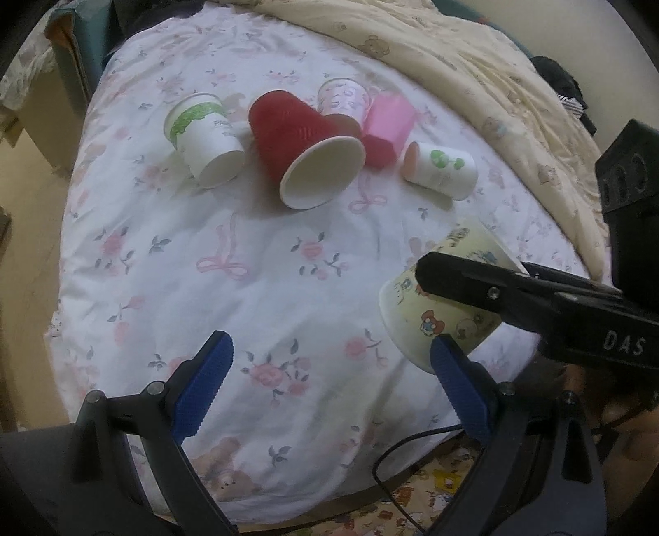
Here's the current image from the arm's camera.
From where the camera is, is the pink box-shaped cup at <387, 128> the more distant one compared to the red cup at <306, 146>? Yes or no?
Yes
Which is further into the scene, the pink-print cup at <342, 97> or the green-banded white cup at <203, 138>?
pink-print cup
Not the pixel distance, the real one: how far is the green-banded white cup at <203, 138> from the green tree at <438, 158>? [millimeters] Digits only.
248
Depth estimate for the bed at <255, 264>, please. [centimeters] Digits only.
21.4
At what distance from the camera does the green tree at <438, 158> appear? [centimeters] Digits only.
25.8
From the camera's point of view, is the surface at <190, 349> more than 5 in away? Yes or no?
Yes
